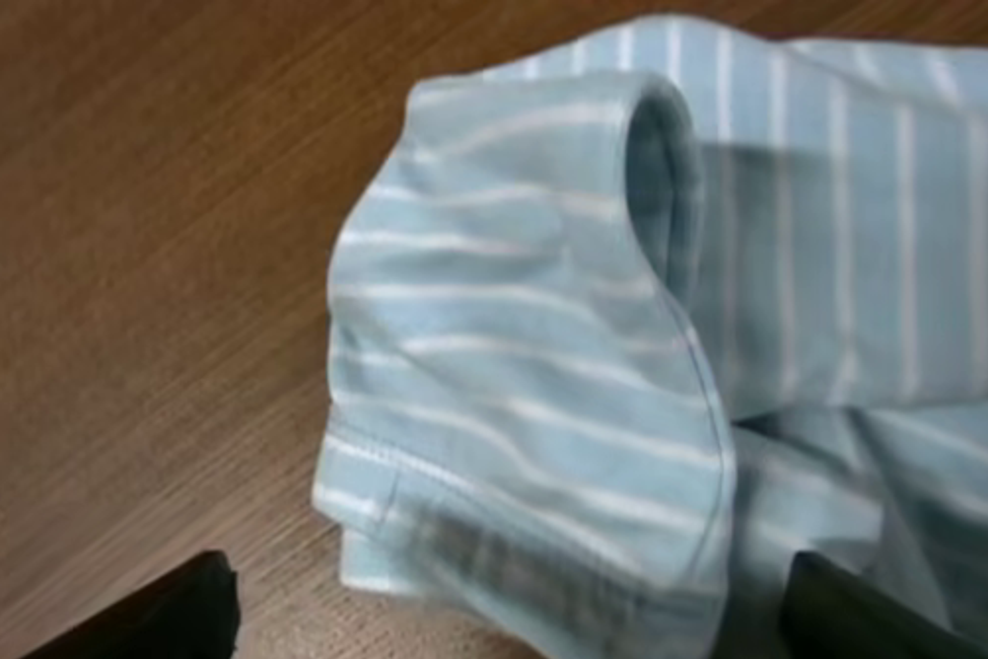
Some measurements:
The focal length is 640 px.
(1) In this picture, the pale-blue garment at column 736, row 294 is left of the gripper or right? Reply in plain English.
Solution: Right, as far as I can tell.
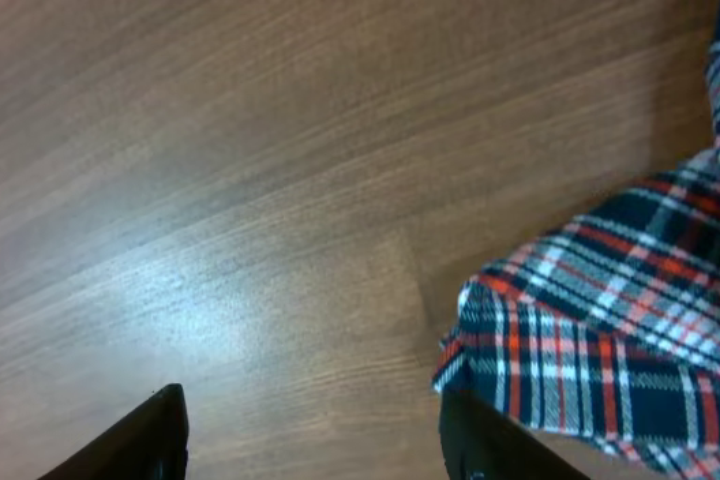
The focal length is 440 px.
(2) In this picture, the striped cloth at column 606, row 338 is left of the gripper or right? Reply in plain English.
Solution: Right, as far as I can tell.
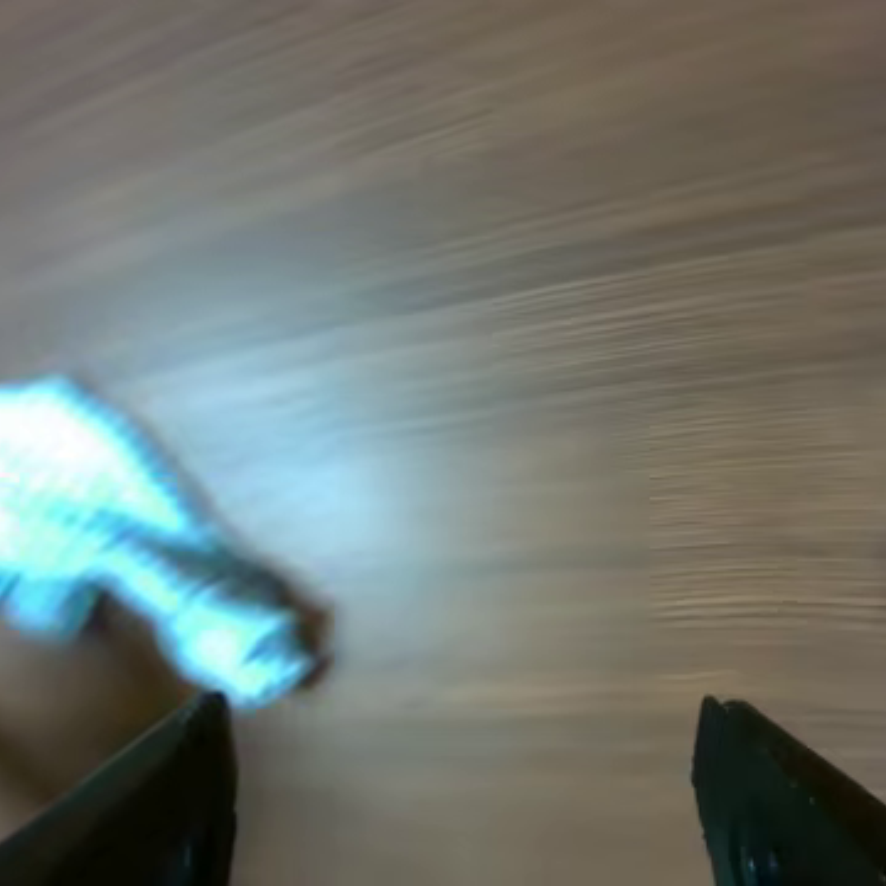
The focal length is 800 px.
(3) In this picture, the cloth at column 18, row 508 is left of the gripper or right? Reply in plain English.
Solution: Left, as far as I can tell.
